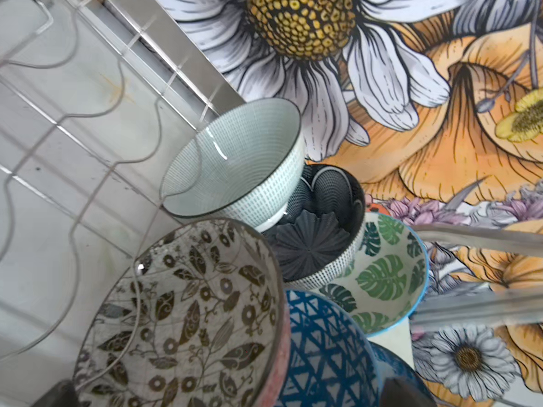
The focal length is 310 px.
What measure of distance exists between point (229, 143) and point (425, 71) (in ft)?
0.677

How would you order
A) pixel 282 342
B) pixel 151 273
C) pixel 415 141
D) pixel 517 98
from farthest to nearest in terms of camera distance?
1. pixel 415 141
2. pixel 517 98
3. pixel 151 273
4. pixel 282 342

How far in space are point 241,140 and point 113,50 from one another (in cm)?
14.1

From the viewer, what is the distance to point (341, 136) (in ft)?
1.281

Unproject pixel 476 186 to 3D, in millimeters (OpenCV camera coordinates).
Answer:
(249, -18, 423)

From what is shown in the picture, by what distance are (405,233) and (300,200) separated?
9.5cm

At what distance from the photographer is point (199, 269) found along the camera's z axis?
0.617ft

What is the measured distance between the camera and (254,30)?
311 mm

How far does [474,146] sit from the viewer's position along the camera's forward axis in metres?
0.380

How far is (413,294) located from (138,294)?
8.26 inches

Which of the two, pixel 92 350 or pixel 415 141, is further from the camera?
pixel 415 141

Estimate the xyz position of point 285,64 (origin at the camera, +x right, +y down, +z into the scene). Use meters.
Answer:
(0.012, -0.134, 0.332)

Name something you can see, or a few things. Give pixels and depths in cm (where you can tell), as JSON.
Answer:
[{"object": "blue triangle bowl", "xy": [323, 382]}, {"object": "black-white leaf bowl", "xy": [179, 349], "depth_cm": 17.7}]

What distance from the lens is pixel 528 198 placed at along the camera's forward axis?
1.406ft

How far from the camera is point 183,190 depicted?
0.748ft

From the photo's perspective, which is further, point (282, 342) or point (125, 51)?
point (125, 51)

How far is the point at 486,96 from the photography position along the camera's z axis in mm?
339

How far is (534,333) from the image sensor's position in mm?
553
